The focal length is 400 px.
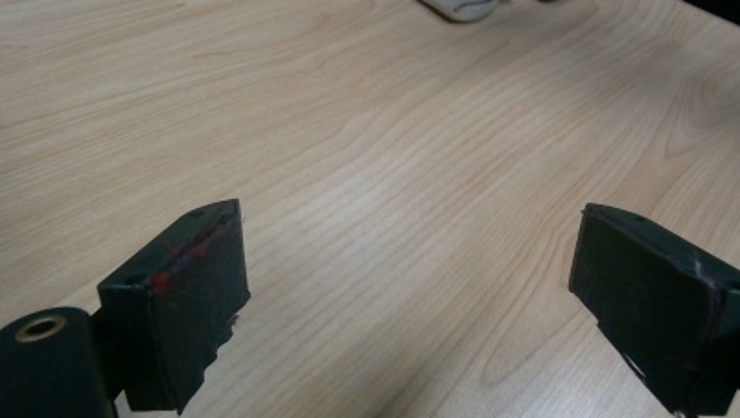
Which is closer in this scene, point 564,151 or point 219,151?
point 219,151

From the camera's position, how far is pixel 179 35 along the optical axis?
24.4 cm

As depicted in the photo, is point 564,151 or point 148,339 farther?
point 564,151

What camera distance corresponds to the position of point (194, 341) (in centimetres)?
7.3

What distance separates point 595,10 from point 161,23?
1.118ft

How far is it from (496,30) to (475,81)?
0.074m

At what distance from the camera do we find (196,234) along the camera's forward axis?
0.076 meters

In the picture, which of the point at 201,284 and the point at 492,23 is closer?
the point at 201,284

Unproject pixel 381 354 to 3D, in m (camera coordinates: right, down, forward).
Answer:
(0.004, 0.052, 0.142)

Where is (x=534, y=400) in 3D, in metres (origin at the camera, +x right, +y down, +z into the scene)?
(0.057, 0.067, 0.138)

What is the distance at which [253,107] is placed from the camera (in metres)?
0.213

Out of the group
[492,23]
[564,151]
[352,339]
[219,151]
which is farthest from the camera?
[492,23]

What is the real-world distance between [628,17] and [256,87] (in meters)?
0.321

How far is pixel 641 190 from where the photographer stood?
21.0cm

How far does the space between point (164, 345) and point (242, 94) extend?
0.179 meters

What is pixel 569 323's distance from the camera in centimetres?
15.8

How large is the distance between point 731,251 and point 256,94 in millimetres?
253

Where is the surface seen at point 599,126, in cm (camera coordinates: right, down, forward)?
(13.9, -5.0, 24.0)

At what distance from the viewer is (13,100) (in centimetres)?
19.5

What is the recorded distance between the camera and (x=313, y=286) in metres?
0.154

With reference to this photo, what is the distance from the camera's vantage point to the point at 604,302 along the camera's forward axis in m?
0.085

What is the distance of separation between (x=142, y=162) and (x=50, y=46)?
111 millimetres

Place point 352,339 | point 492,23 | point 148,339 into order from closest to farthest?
1. point 148,339
2. point 352,339
3. point 492,23
